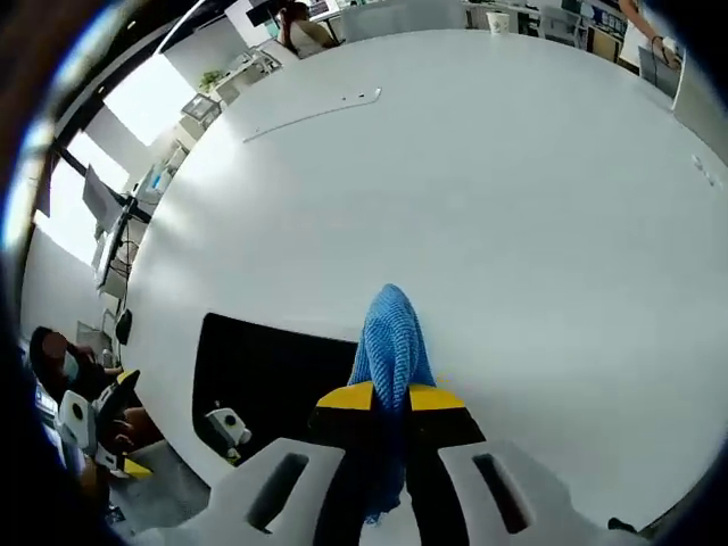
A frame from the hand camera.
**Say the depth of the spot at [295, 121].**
Around 33.7 centimeters.

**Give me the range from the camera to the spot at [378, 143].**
Around 24.2 centimeters.

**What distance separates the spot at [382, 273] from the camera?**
Around 17.9 centimeters.

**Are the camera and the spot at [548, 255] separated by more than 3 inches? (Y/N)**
Y.

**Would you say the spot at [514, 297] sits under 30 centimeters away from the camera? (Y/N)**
Y.

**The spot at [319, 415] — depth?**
Around 7.1 centimeters.

